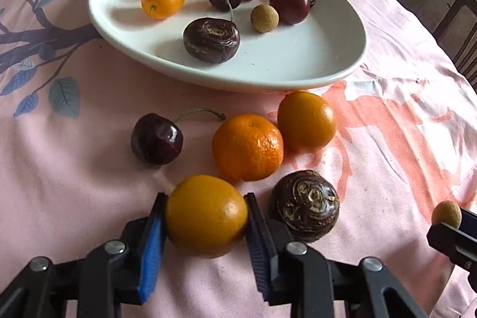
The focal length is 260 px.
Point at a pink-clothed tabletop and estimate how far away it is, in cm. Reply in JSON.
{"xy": [16, 203], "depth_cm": 12.0}
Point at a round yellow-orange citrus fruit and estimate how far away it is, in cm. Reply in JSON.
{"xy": [206, 214], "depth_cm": 9.8}
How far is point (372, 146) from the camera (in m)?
0.17
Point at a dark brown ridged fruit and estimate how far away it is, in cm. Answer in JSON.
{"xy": [304, 205], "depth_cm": 11.7}
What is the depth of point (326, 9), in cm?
23.6
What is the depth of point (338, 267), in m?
0.07
